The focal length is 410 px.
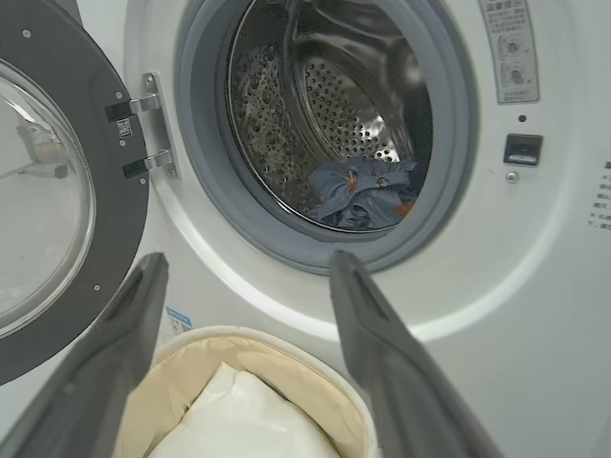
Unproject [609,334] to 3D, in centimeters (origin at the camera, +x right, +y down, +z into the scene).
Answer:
(22.2, 7.7, 33.3)

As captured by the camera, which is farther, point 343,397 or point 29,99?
point 343,397

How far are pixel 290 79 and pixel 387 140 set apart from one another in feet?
0.695

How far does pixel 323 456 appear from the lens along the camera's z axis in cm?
52.2

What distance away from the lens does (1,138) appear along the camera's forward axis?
1.218ft

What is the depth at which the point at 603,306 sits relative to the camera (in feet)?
1.068

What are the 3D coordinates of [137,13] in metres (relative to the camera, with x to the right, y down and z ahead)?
(-0.191, -0.248, 0.433)

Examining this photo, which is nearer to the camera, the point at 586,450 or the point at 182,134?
the point at 586,450

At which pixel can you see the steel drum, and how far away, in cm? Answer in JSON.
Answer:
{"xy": [333, 99], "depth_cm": 75.3}

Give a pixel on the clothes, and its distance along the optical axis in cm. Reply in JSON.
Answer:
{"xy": [362, 195], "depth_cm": 56.3}

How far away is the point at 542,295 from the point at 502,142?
0.123m

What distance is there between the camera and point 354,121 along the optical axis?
0.754m

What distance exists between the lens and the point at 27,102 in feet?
1.237

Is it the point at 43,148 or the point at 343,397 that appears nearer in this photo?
the point at 43,148

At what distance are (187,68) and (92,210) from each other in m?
0.203

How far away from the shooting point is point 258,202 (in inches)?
22.14

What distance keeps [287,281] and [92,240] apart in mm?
249

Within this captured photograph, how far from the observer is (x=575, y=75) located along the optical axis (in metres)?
0.272

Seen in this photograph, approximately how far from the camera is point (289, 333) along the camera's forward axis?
1.782ft

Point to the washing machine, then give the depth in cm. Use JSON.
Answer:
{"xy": [558, 256], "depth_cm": 32.5}
